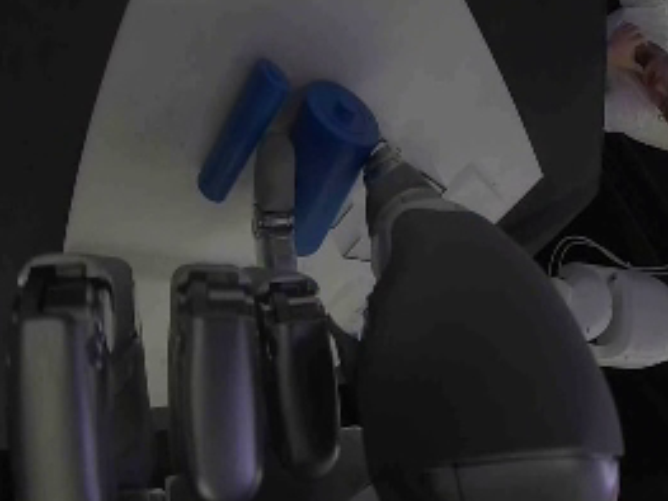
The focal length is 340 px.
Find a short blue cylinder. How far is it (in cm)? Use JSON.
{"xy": [265, 87], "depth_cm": 11.3}
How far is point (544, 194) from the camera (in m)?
0.40
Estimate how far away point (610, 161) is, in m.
1.14
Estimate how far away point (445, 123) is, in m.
0.20
